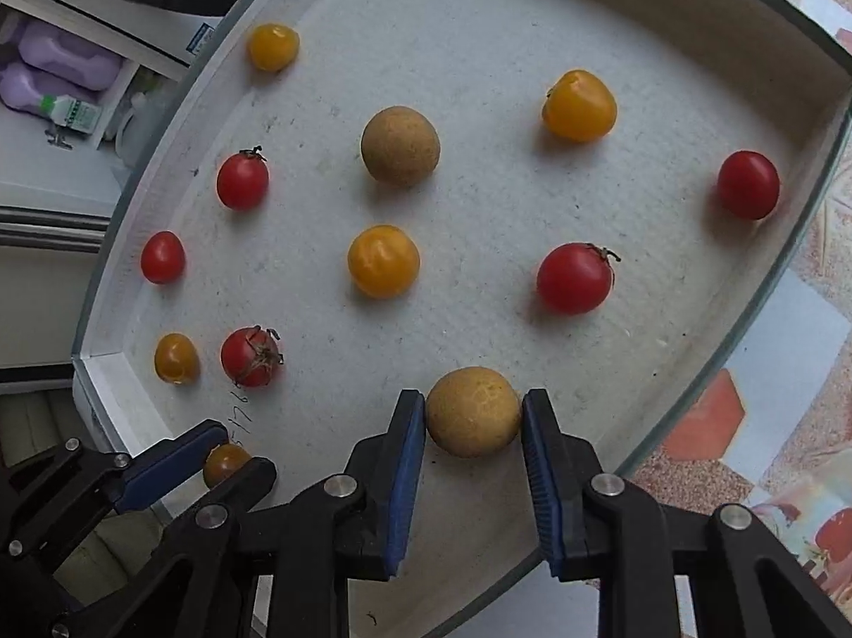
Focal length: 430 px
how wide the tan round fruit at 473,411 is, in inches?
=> 1.0in.
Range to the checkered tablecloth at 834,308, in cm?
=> 10.5cm.
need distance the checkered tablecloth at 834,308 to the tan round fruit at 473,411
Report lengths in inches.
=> 4.8in.
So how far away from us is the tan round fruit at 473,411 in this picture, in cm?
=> 11.0cm.
